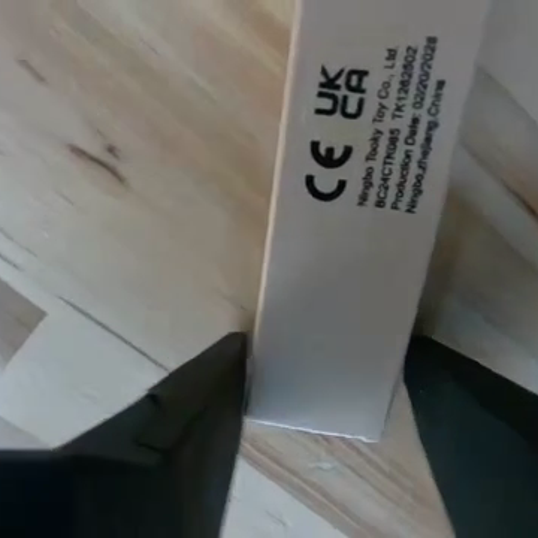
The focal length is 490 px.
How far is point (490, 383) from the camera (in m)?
0.08
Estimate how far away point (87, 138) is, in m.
0.09
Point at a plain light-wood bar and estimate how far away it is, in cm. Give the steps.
Position in the image: (356, 178)
Opposite edges: (272, 198), (436, 222)
Apparent size = √((436 - 272)² + (222 - 198)²) = 166 px
Real size ≈ 2.9 cm
Depth = focal length × real size / apparent size = 490 × 2.9 / 166 = 8.6 cm
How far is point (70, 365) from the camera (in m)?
0.11
